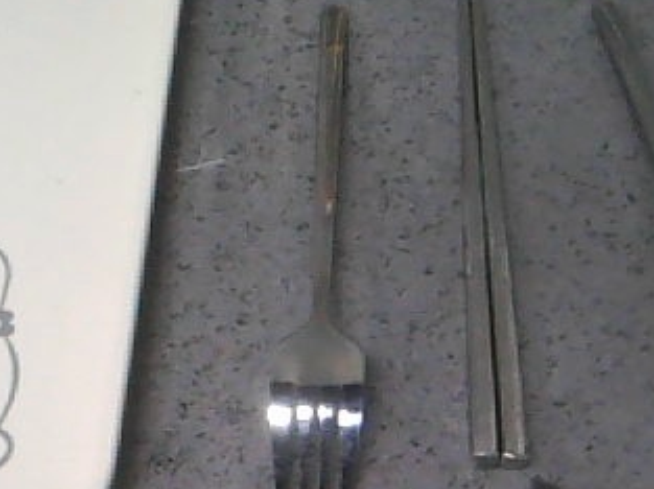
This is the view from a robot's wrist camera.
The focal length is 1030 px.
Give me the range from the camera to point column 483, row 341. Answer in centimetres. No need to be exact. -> about 28 cm
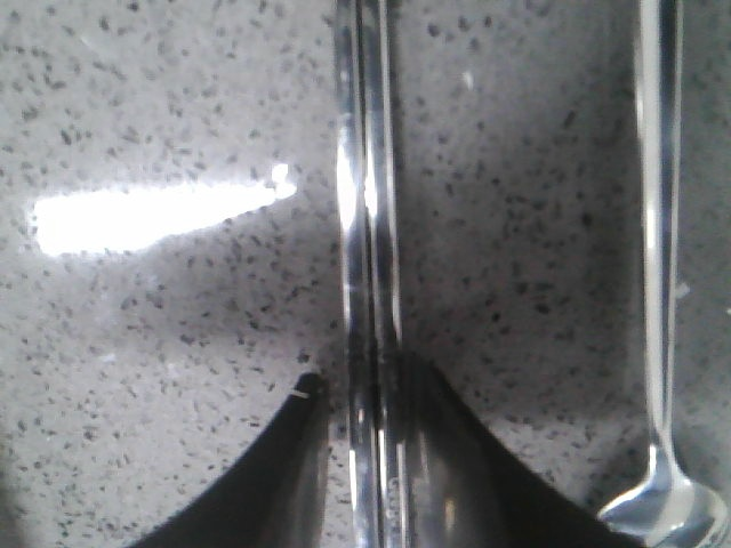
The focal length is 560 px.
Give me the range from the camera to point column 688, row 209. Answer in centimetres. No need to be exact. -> about 11 cm
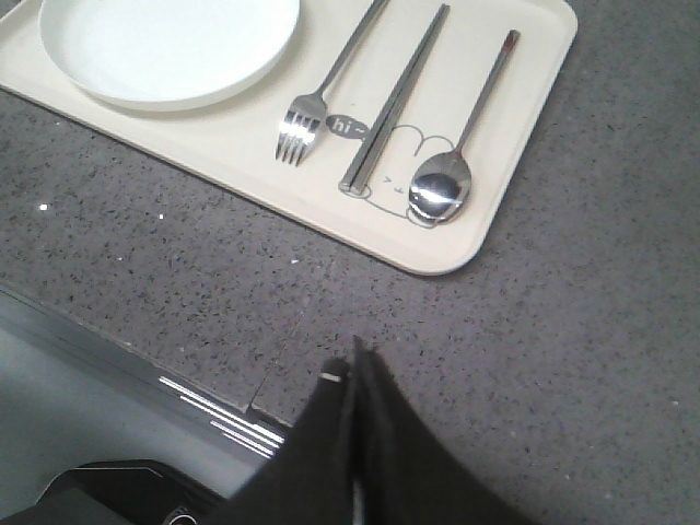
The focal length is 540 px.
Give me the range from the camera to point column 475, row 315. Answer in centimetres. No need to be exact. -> about 31 cm
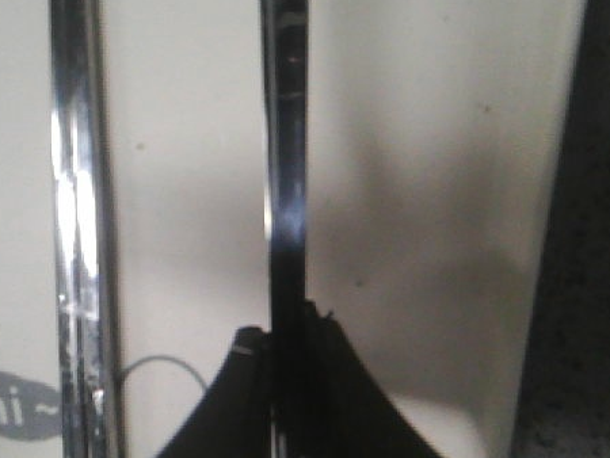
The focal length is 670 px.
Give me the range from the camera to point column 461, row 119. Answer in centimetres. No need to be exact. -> about 13 cm
